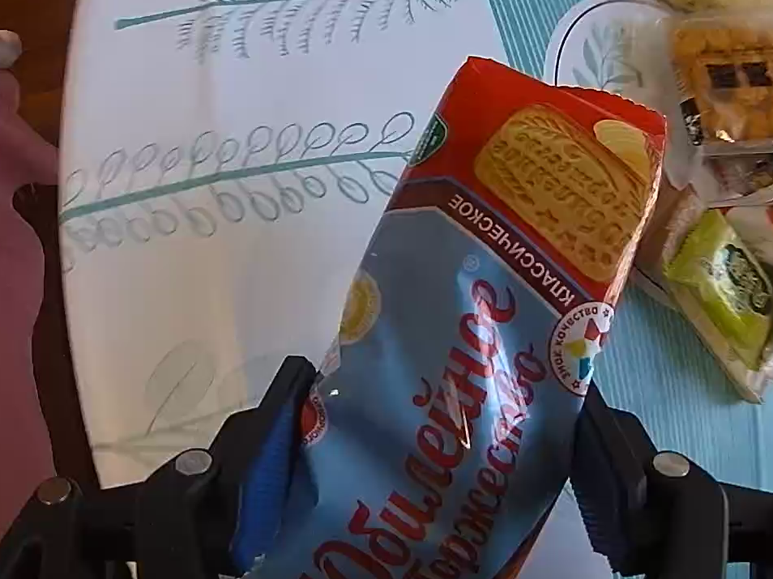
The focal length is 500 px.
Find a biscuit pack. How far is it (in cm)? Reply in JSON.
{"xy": [444, 402], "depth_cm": 9.1}
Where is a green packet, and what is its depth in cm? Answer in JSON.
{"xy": [714, 264], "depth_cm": 20.9}
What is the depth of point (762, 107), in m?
0.216
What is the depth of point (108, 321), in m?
0.161
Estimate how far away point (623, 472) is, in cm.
7.4
